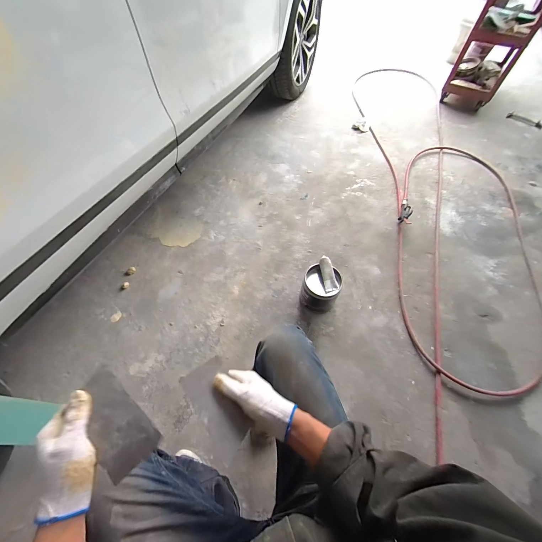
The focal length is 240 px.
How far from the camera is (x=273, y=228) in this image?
1.302 meters

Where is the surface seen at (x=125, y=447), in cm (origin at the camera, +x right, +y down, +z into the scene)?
(-20.5, 24.8, 34.2)

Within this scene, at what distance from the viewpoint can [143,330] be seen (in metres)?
1.011

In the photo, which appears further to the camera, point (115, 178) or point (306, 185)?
point (306, 185)

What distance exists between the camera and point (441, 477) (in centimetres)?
31.3

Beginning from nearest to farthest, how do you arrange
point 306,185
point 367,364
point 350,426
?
point 350,426 → point 367,364 → point 306,185

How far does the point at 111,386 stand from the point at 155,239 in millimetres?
1007

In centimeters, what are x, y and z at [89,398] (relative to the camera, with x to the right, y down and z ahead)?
(-25.1, 17.7, 33.6)

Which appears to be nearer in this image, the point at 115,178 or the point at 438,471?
the point at 438,471

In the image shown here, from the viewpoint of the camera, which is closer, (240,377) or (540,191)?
(240,377)

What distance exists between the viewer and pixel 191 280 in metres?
1.112

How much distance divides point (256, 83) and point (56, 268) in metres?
1.415

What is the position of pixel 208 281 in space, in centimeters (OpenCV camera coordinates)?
(-29.1, 4.9, 113.4)

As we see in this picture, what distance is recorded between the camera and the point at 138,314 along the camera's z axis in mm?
1037

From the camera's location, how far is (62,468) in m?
0.292

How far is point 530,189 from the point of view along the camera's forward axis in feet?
5.113

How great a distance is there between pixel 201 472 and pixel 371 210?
1.350m

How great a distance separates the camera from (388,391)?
87.9 cm

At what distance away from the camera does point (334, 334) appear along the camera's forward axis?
98.6 cm

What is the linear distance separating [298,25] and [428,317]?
1.962 metres

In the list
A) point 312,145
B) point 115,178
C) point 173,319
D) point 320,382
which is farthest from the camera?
point 312,145

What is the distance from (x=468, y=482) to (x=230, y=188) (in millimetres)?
1430

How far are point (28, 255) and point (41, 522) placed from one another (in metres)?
0.576
